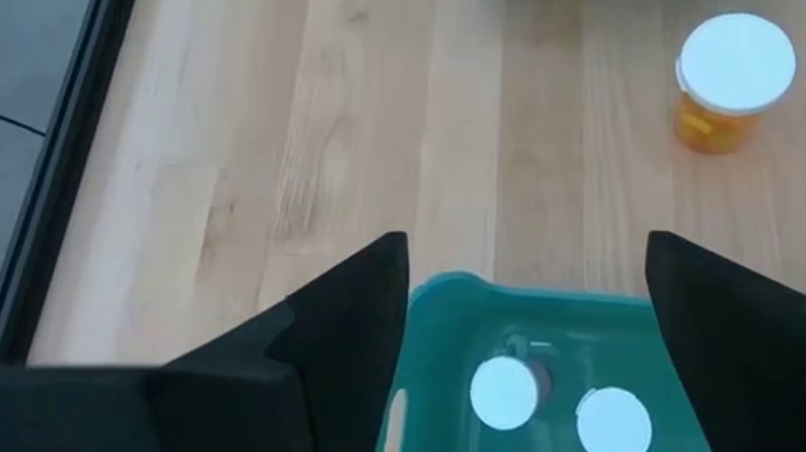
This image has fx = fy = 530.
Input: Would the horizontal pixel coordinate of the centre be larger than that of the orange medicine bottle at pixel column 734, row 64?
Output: No.
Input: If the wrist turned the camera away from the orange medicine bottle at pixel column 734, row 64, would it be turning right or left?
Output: Left.
